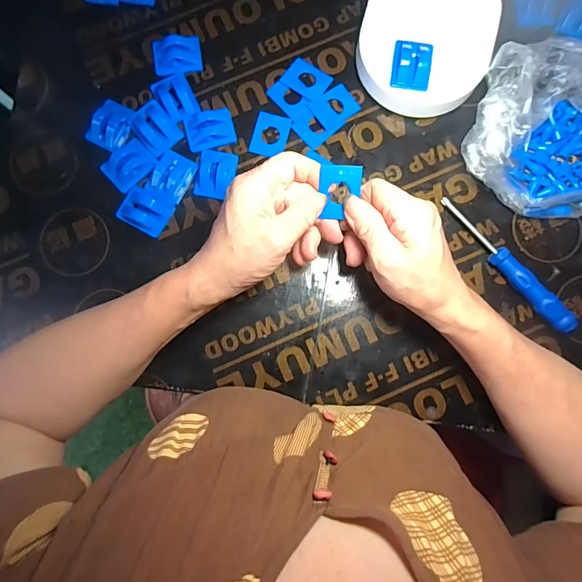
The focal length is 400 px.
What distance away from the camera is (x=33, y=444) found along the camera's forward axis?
280 millimetres

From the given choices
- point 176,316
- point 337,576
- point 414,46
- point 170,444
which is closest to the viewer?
point 337,576

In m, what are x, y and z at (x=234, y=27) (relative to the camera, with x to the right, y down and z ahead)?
(-0.055, -0.258, 0.387)

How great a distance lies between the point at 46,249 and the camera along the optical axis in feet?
1.18

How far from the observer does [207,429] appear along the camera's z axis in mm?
267

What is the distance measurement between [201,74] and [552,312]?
1.273ft

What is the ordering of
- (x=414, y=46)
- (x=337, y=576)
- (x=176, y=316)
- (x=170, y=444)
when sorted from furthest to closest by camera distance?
(x=414, y=46) > (x=176, y=316) > (x=170, y=444) > (x=337, y=576)

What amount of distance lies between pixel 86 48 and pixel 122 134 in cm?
9.9

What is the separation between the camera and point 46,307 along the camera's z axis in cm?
35.7

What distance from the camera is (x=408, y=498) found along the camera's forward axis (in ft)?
0.82

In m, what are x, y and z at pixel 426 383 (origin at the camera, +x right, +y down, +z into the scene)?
(0.120, 0.082, 0.350)

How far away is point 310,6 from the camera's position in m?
0.39

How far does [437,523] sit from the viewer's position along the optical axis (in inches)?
9.37

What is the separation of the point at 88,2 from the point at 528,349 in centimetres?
50.7

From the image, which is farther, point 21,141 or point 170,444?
point 21,141

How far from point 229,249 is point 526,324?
0.27 metres

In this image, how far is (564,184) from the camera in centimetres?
36.3

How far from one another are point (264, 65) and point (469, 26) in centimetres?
19.0

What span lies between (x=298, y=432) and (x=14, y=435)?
19.7 centimetres

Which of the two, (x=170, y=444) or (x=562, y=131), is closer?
(x=170, y=444)

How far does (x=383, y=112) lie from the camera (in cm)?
37.7

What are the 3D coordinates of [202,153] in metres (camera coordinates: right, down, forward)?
(-0.082, -0.128, 0.369)
